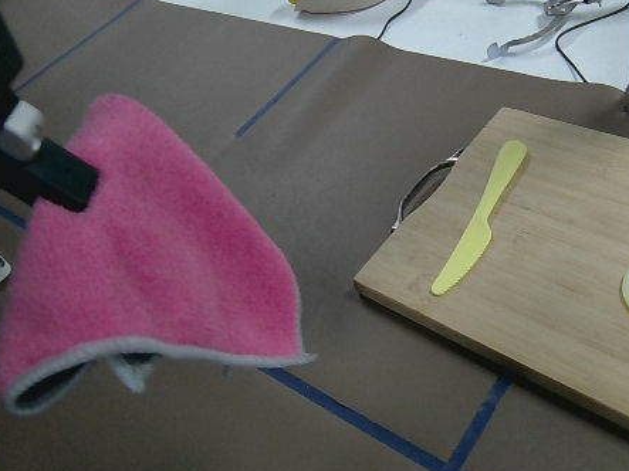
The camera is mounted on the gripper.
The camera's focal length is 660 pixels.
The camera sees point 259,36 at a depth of 87.7 cm.
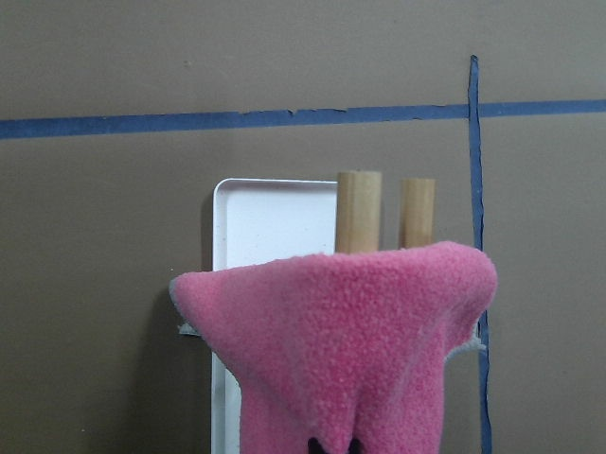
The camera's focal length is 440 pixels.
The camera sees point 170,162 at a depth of 25.8 cm.
